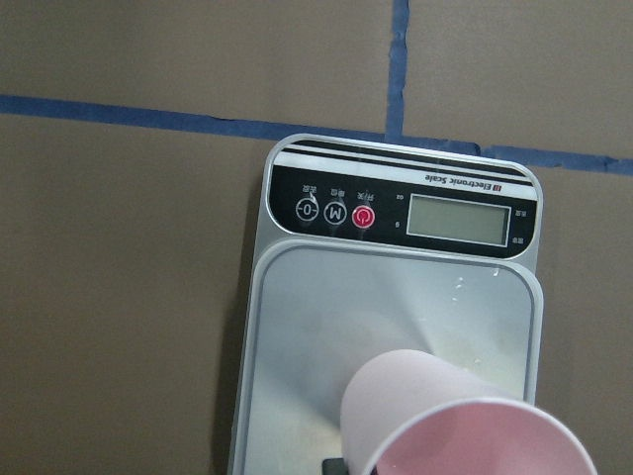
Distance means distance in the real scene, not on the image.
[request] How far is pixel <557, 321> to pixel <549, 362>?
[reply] 24 mm.
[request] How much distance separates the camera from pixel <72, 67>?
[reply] 248 mm.
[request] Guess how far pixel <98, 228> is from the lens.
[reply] 248 mm.
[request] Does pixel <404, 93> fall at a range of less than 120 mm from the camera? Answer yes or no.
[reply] No.
